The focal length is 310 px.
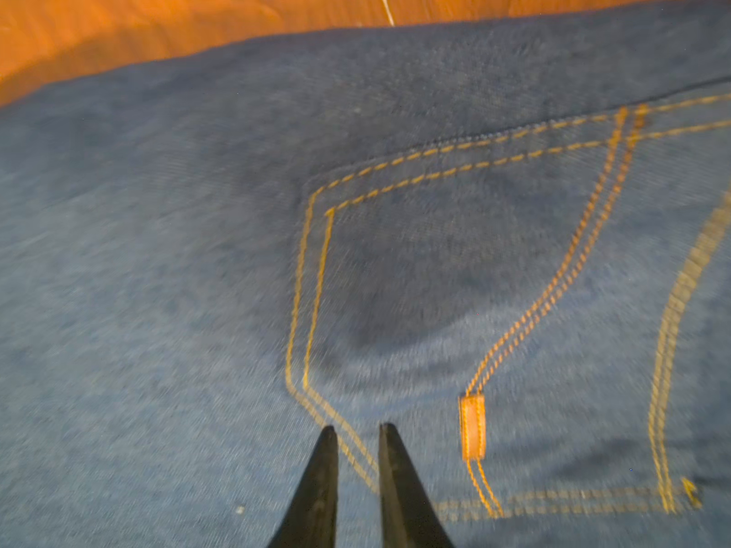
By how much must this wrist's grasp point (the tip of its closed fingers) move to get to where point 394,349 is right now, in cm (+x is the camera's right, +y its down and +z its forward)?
(1.3, -2.0, 3.0)

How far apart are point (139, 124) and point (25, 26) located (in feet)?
0.147

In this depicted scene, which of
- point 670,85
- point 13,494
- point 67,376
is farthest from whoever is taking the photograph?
point 13,494

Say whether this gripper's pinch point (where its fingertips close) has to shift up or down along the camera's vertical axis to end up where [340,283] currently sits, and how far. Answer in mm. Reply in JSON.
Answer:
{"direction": "up", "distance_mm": 45}

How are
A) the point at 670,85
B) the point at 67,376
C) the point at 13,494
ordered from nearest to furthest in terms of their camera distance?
the point at 670,85, the point at 67,376, the point at 13,494

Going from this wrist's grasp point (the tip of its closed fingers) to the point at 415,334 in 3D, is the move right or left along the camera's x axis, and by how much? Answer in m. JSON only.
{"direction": "right", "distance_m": 0.021}

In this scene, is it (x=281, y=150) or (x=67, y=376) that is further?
(x=67, y=376)

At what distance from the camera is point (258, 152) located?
10.2cm

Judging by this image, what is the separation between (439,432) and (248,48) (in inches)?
6.05

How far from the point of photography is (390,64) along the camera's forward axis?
0.094 meters

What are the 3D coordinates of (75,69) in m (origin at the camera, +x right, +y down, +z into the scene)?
(-0.095, -0.063, 0.099)

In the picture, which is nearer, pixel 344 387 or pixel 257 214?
pixel 257 214

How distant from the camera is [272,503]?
149mm

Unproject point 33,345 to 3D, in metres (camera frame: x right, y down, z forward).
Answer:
(-0.133, 0.027, 0.122)

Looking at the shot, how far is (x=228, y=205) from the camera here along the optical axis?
107 millimetres

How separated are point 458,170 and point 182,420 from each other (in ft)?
0.480

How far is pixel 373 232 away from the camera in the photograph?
109 mm

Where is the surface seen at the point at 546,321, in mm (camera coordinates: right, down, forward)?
(67, 17, 115)

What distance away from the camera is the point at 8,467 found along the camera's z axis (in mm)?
142

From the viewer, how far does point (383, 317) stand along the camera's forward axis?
4.77 inches

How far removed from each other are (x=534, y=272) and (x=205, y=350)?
12.8cm

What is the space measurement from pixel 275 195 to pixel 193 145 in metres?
0.030

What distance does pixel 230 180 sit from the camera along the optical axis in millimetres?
104

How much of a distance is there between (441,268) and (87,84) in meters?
0.131

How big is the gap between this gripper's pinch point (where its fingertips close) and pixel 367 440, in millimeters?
49

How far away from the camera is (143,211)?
0.107 m

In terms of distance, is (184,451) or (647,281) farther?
(184,451)
